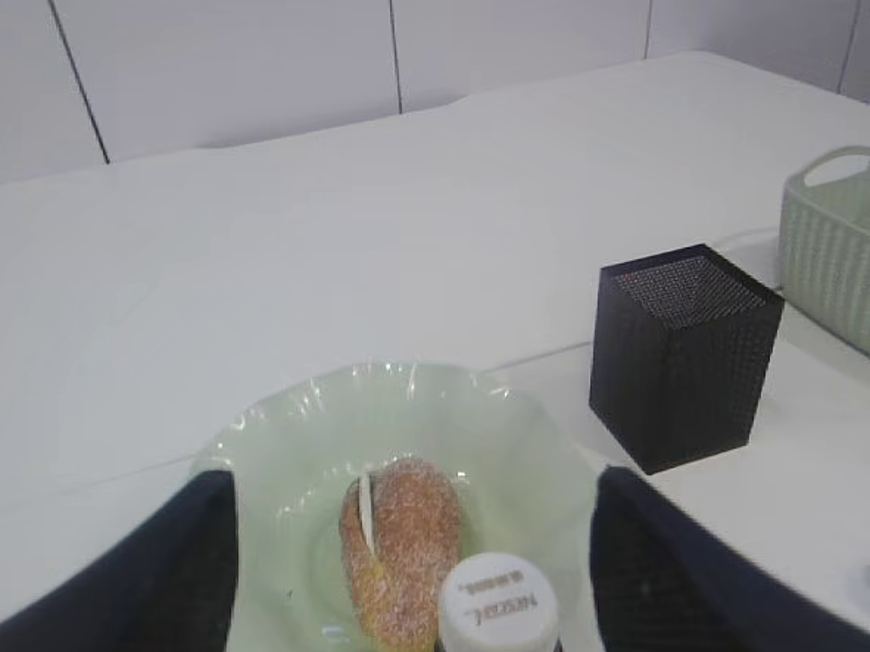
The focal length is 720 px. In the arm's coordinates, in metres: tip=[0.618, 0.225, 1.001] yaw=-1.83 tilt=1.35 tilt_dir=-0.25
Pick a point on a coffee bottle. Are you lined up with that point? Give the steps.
Coffee bottle: at (499, 635)
Spot straight below the gripper: below the picture
Error right in the picture ≈ 0.019 m
Error up in the picture ≈ 0.029 m
Picture right, in the arm's axes = (cos(yaw), sin(yaw)) = (cos(-1.83), sin(-1.83)) = (-0.256, -0.967)
Picture up, in the arm's axes = (-sin(yaw), cos(yaw)) = (0.967, -0.256)
Move = error right · picture right + error up · picture up = 0.019 · (-0.256, -0.967) + 0.029 · (0.967, -0.256) = (0.023, -0.026) m
Goal = tip + move = (0.618, 0.225) + (0.023, -0.026) = (0.641, 0.199) m
Length of the move = √(0.023² + (-0.026)²) = 0.035 m
Lined up (within 0.02 m)? 0.035 ≥ 0.02, so no
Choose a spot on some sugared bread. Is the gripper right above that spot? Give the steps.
Sugared bread: at (399, 552)
Spot straight below the gripper: below the picture
Error right in the picture ≈ -0.012 m
Error up in the picture ≈ 0.140 m
Picture right, in the arm's axes = (cos(yaw), sin(yaw)) = (cos(-1.83), sin(-1.83)) = (-0.256, -0.967)
Picture up, in the arm's axes = (-sin(yaw), cos(yaw)) = (0.967, -0.256)
Move = error right · picture right + error up · picture up = -0.012 · (-0.256, -0.967) + 0.140 · (0.967, -0.256) = (0.138, -0.024) m
Goal = tip + move = (0.618, 0.225) + (0.138, -0.024) = (0.756, 0.201) m
Length of the move = √(0.138² + (-0.024)²) = 0.140 m
Lined up (within 0.02 m)? 0.140 ≥ 0.02, so no
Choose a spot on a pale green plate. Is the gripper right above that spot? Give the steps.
Pale green plate: at (518, 473)
Spot straight below the gripper: below the picture
Error right in the picture ≈ 0.054 m
Error up in the picture ≈ 0.216 m
Picture right, in the arm's axes = (cos(yaw), sin(yaw)) = (cos(-1.83), sin(-1.83)) = (-0.256, -0.967)
Picture up, in the arm's axes = (-sin(yaw), cos(yaw)) = (0.967, -0.256)
Move = error right · picture right + error up · picture up = 0.054 · (-0.256, -0.967) + 0.216 · (0.967, -0.256) = (0.195, -0.108) m
Goal = tip + move = (0.618, 0.225) + (0.195, -0.108) = (0.813, 0.117) m
Length of the move = √(0.195² + (-0.108)²) = 0.223 m
Lined up (within 0.02 m)? 0.223 ≥ 0.02, so no
